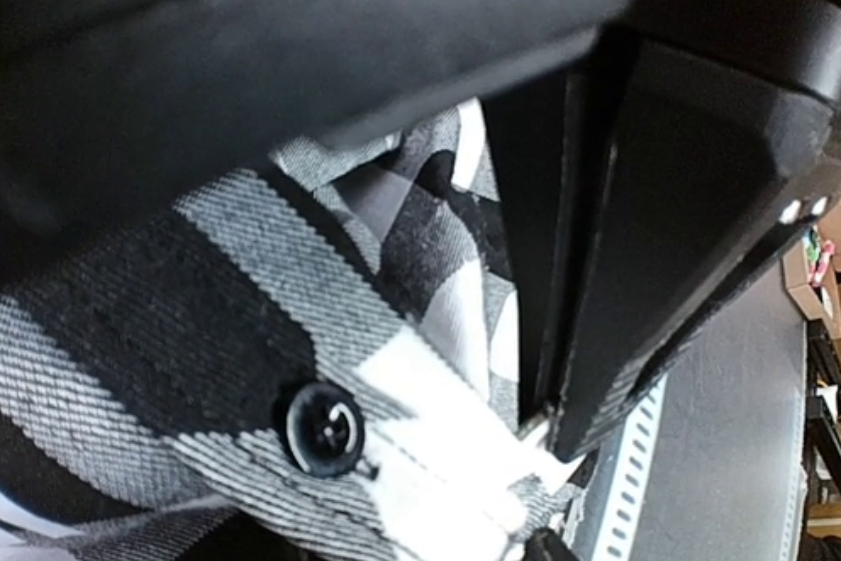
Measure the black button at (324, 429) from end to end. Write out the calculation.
Real span ≈ 1.2 cm
Edge pixels: (324, 383), (324, 477)
Apparent span = 477 - 383 = 94 px
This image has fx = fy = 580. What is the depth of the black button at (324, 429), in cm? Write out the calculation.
Depth = focal length * real span / apparent span = 580 * 1.2 / 94 = 7.4 cm
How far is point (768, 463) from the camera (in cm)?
45.5
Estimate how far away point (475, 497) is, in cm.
8.1
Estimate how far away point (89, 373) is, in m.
0.062
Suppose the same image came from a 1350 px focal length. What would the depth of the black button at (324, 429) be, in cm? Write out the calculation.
Depth = focal length * real span / apparent span = 1350 * 1.2 / 94 = 17.2 cm
